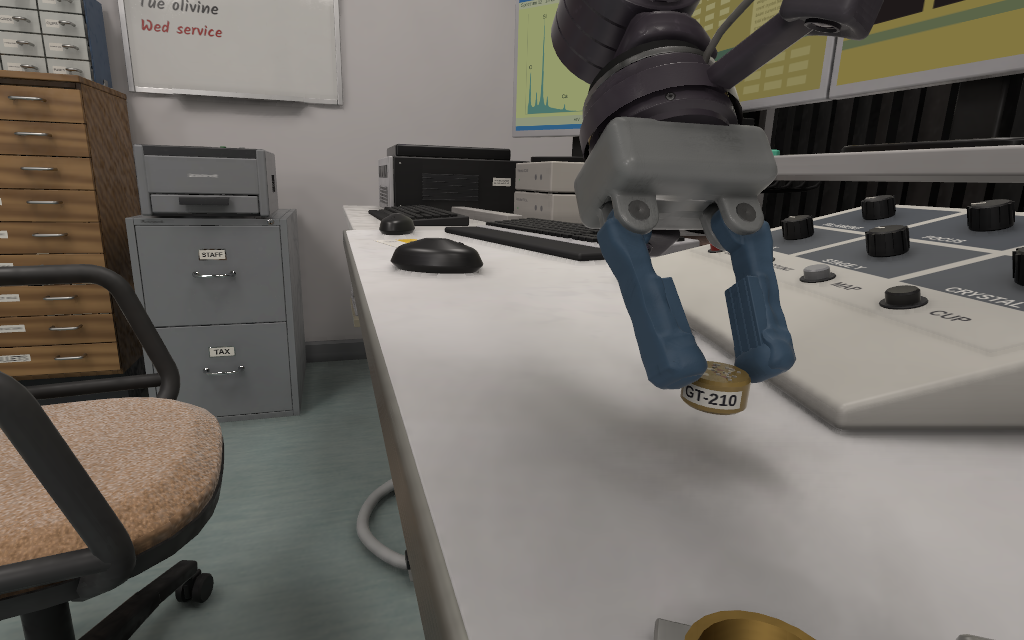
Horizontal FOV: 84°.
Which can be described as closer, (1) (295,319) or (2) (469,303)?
(2) (469,303)

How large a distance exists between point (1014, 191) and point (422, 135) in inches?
88.66

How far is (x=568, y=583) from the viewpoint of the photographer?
0.503ft

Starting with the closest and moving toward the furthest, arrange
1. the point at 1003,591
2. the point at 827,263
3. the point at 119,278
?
the point at 1003,591 → the point at 827,263 → the point at 119,278

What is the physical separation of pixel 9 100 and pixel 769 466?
2.373 m

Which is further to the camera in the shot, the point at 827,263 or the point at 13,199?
the point at 13,199

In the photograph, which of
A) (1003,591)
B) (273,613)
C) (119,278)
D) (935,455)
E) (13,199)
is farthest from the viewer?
(13,199)

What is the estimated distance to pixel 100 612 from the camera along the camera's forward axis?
1123mm

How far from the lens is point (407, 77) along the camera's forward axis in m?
2.497

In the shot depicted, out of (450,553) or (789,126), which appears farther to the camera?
(789,126)

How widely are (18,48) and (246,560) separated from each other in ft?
6.322

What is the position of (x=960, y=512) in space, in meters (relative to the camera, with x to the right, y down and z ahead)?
(0.153, 0.066, 0.193)

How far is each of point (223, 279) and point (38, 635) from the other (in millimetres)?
1287

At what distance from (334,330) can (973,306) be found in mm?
2590

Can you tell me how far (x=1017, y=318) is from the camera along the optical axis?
0.955ft

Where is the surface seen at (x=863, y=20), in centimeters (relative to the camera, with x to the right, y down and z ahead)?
(11.3, -9.6, 18.2)

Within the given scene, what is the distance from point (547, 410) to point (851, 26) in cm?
18.7

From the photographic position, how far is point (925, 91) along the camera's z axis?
2320 mm

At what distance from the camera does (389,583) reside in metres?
1.225

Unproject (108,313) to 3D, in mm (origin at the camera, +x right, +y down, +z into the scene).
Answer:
(-1409, -23, 1973)

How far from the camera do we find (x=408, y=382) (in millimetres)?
300

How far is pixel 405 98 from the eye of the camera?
2.515 metres

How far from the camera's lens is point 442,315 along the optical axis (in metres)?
0.449
